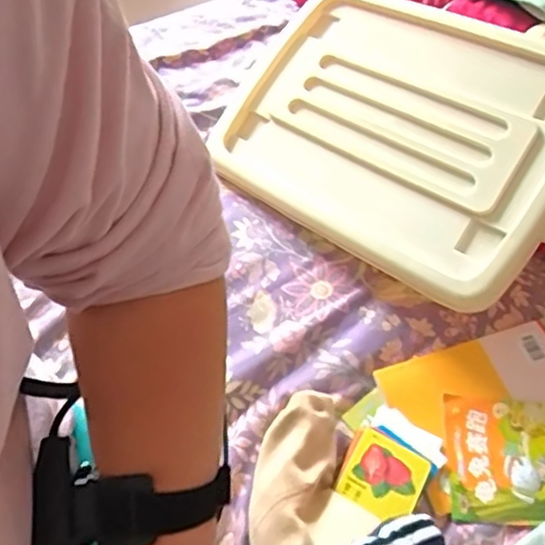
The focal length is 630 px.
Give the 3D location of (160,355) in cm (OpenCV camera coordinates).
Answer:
(-5.8, 4.2, 34.1)

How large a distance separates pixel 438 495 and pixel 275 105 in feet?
1.85

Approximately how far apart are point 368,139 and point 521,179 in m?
0.21

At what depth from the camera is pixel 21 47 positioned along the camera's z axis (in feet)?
0.65

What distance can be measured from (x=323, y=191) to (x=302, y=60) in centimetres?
23.1

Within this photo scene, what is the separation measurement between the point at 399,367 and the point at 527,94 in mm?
386

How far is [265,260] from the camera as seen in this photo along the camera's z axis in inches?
33.42

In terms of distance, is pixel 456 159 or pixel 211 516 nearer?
pixel 211 516

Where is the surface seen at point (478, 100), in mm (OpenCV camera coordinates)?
(273, -228, 814)

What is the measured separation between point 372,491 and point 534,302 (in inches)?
13.45

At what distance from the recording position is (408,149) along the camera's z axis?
2.699 ft

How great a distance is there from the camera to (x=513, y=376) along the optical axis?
0.79 m

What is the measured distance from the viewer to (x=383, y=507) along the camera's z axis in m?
0.69

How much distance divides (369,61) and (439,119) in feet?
0.49

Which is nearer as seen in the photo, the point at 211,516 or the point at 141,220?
the point at 141,220

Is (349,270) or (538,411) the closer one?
(538,411)

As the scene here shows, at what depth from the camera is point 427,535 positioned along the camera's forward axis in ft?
2.00

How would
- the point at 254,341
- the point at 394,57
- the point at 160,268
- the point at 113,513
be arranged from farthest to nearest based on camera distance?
the point at 394,57 > the point at 254,341 > the point at 113,513 > the point at 160,268

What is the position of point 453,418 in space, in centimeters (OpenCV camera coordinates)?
(20.9, 16.5, 75.0)

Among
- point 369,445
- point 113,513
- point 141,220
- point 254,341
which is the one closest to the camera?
point 141,220

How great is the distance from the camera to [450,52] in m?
0.86

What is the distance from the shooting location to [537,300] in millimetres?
850

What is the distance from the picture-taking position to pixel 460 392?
0.77m
